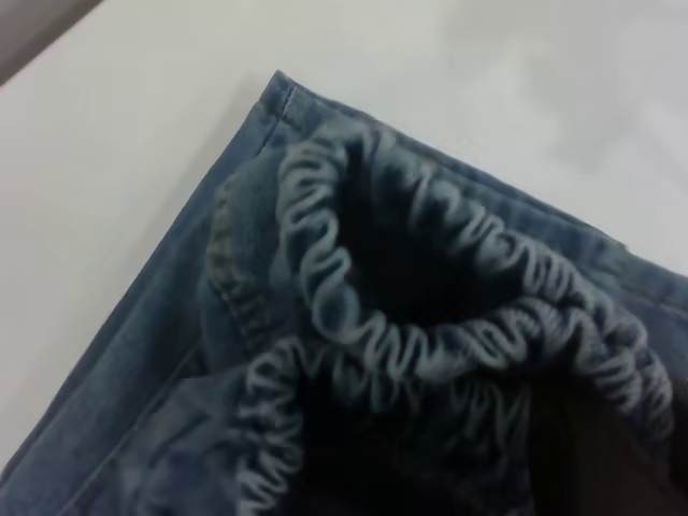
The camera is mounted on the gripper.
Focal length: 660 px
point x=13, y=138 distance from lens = 36.6 centimeters
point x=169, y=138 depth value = 37.4 centimeters
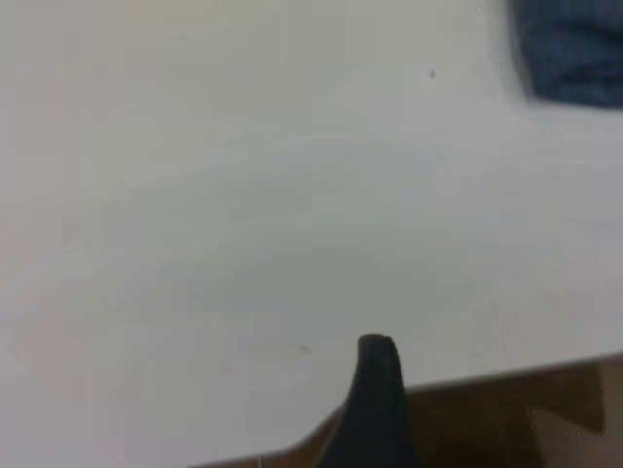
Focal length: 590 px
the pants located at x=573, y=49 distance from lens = 46.9 centimeters
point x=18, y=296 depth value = 45.8 centimeters
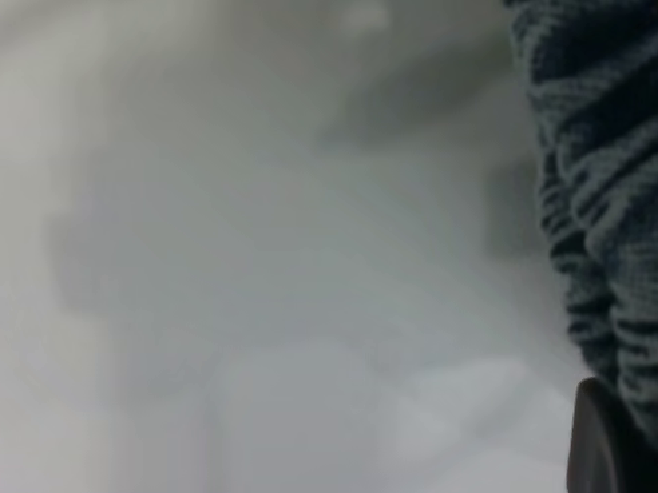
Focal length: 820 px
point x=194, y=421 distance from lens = 22.4 centimeters
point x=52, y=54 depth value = 19.4 centimeters
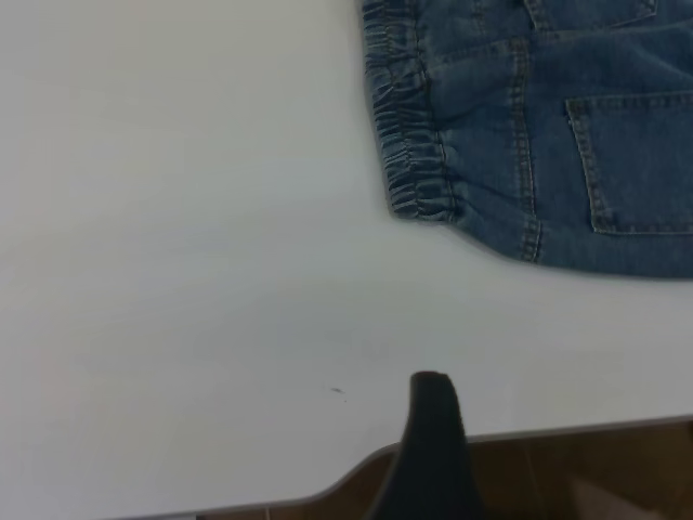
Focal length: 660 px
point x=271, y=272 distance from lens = 46.4 centimeters
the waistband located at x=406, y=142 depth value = 48.4 centimeters
